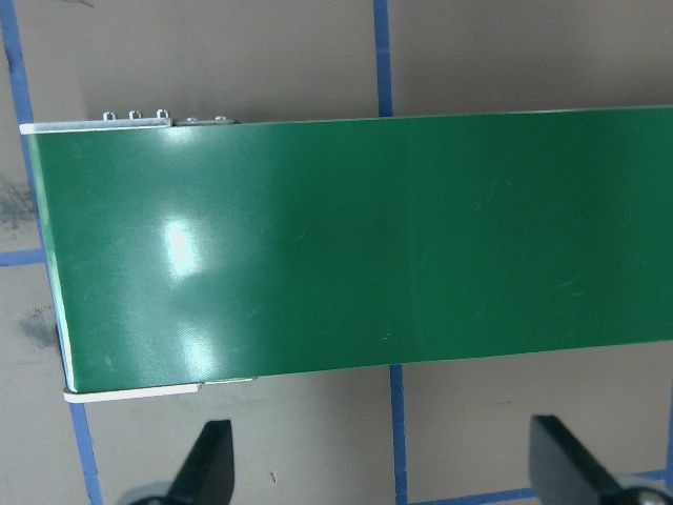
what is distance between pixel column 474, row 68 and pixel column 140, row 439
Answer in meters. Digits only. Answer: 0.368
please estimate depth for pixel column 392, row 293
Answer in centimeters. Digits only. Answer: 29.4
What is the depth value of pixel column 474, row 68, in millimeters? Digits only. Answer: 343
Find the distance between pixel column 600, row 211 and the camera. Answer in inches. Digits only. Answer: 11.8
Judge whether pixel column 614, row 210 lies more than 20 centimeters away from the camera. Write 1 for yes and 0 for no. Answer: 1
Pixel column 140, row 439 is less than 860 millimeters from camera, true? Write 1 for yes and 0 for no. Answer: 1
